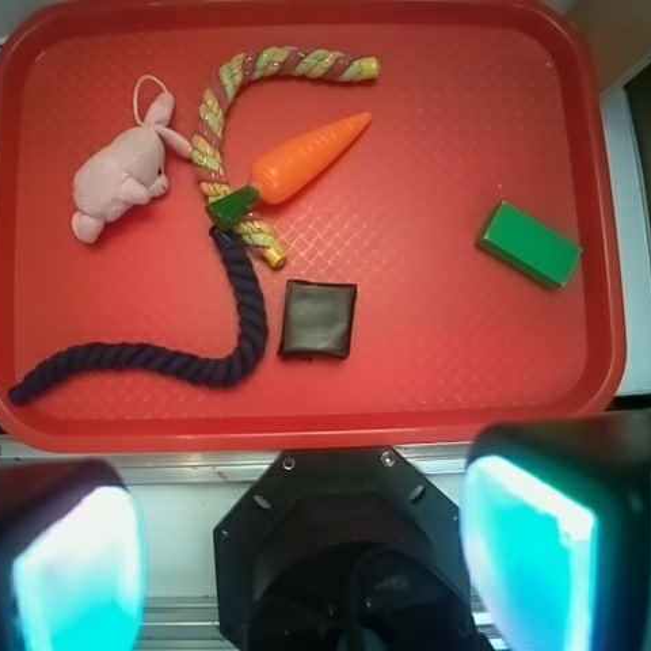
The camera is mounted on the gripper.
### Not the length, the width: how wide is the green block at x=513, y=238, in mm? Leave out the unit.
35

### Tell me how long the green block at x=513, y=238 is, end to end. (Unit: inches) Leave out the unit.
2.6

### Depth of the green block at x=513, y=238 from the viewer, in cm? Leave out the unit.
29.9

